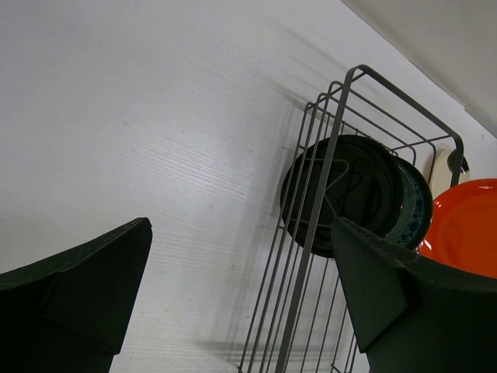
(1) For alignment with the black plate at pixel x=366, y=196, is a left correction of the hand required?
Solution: no
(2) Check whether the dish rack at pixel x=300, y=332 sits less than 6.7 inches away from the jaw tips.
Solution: no
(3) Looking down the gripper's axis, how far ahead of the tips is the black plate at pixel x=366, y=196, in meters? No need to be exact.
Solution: Roughly 0.13 meters ahead of the tips.
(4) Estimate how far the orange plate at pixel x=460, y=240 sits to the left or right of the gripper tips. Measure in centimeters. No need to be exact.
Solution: Estimate: 26 centimeters to the right.
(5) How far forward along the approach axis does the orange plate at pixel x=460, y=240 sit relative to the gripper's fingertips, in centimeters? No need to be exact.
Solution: Something like 10 centimeters.
